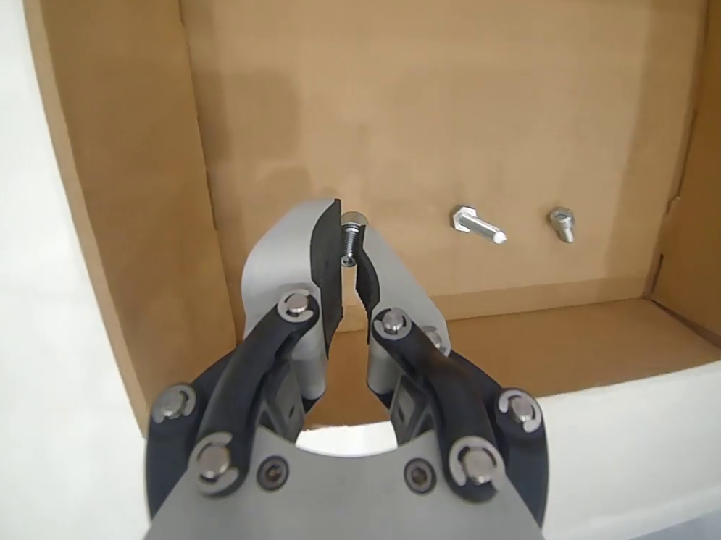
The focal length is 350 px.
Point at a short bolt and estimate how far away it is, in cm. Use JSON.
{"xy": [561, 223], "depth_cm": 20.2}
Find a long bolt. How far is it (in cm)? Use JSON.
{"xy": [479, 226], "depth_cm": 18.8}
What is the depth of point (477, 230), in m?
0.190
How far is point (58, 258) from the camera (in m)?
0.185
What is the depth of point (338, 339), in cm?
20.8
